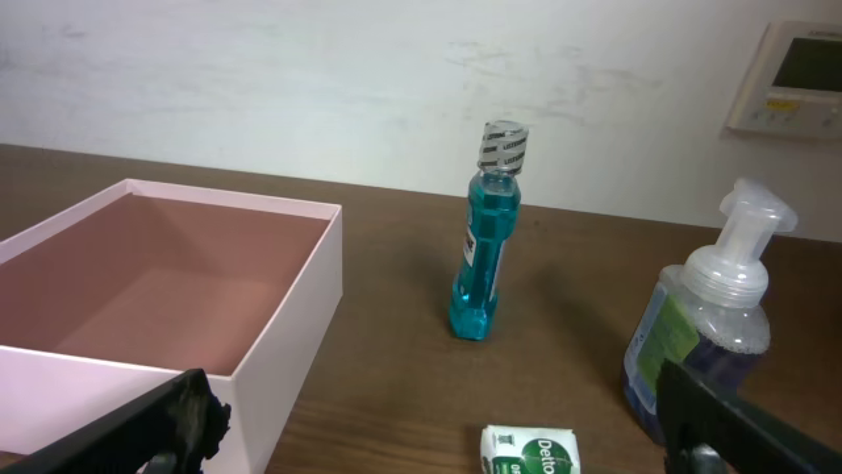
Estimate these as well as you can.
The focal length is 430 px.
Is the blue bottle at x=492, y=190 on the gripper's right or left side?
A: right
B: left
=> A
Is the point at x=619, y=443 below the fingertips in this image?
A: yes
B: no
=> A
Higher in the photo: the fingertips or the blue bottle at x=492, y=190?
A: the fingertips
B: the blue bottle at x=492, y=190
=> B
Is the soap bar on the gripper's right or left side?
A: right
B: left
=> A
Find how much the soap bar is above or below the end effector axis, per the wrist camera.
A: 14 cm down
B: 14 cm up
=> A
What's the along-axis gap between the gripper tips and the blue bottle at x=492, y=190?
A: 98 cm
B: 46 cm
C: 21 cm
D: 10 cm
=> C
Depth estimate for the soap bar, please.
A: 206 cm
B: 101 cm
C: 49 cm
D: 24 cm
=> D
